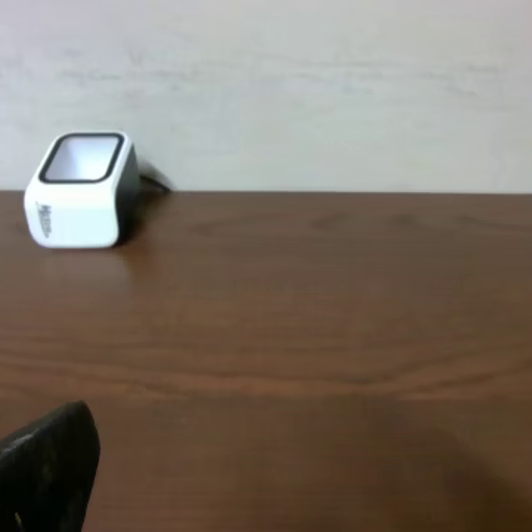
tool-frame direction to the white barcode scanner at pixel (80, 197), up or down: down
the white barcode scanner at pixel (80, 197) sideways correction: 23.7 cm to the left
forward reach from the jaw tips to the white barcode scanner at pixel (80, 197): 35.8 cm
